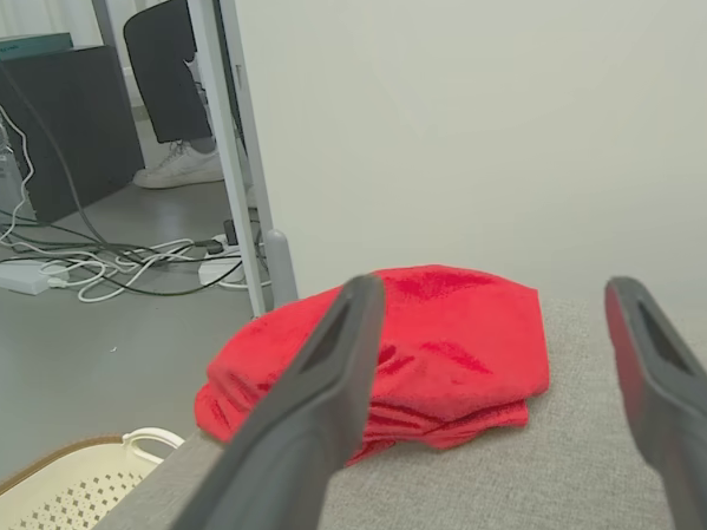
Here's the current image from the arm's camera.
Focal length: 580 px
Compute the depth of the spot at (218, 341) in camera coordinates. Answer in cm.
121.3 cm
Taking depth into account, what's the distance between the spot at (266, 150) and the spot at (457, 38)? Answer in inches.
14.8 in
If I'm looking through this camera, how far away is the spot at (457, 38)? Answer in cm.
72.2 cm
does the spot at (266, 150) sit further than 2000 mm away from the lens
no
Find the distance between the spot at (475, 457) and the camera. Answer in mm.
315 mm
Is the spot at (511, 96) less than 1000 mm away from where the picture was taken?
yes
